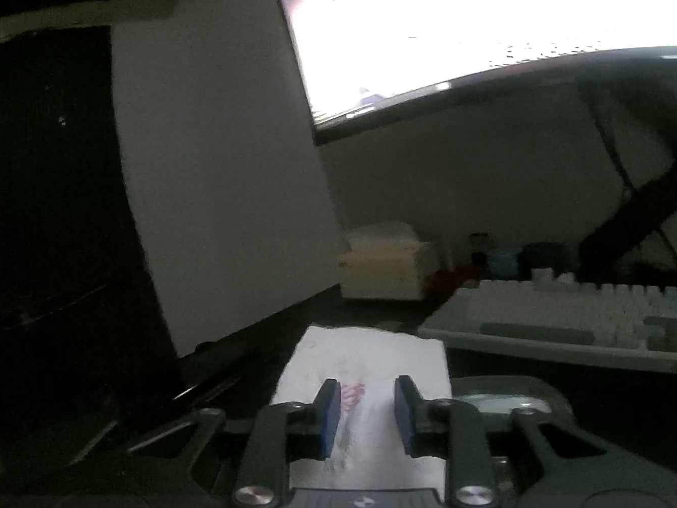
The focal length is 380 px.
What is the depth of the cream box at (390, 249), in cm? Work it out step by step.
True size ≈ 12.3 cm
Endpoints: (390, 222), (390, 300)
Size in the image = 300 − 222 = 78 px
Depth = focal length × true size / size in the image = 380 × 12.3 / 78 = 59.9 cm
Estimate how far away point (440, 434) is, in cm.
8.4
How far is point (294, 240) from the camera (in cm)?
92.4
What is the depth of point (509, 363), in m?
0.330
